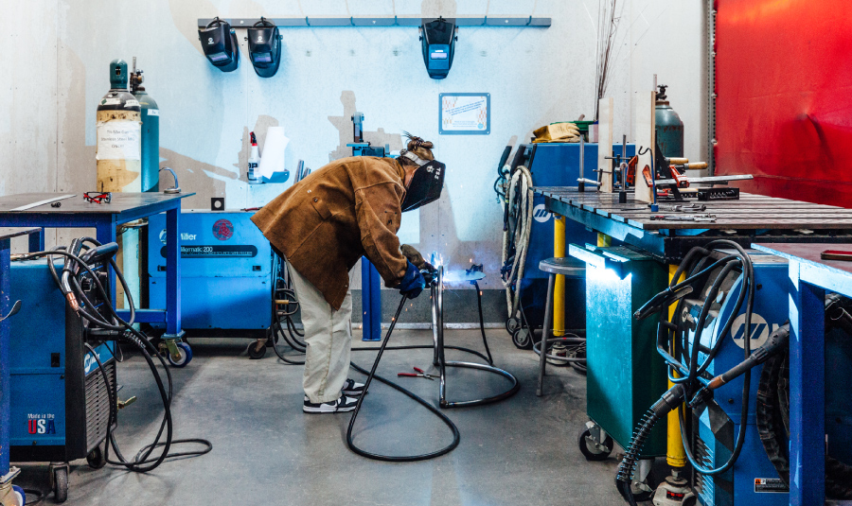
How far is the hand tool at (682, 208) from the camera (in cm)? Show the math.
Edges: (659, 208), (706, 207)
Actual size across the view ≈ 17.7 cm
Size in pixels = √((706 - 659)² + (208 - 207)²) = 47 px
Focal length ≈ 660 px
Depth = focal length × actual size / size in pixels = 660 × 17.7 / 47 = 248.6 cm
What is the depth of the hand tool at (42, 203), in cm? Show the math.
Edges: (12, 210), (75, 194)
Actual size across the view ≈ 30.1 cm
Size in pixels = √((75 - 12)² + (210 - 194)²) = 65 px
Depth = focal length × actual size / size in pixels = 660 × 30.1 / 65 = 305.6 cm
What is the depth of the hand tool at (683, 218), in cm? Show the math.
Edges: (649, 217), (716, 217)
Actual size across the view ≈ 20.6 cm
Size in pixels = 716 - 649 = 67 px
Depth = focal length × actual size / size in pixels = 660 × 20.6 / 67 = 202.9 cm
